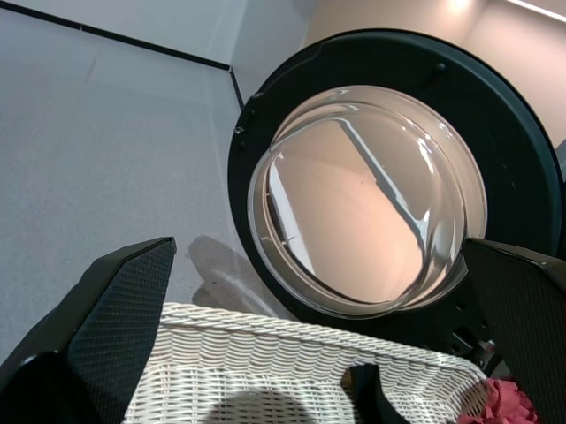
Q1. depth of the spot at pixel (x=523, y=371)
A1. About 81 millimeters

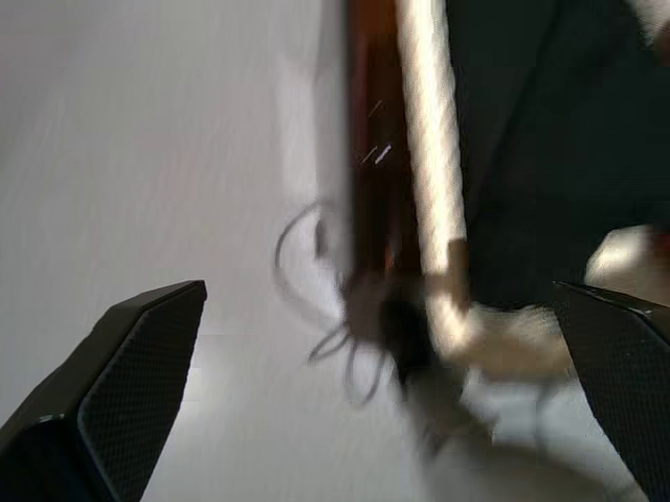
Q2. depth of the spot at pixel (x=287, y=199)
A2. About 571 millimeters

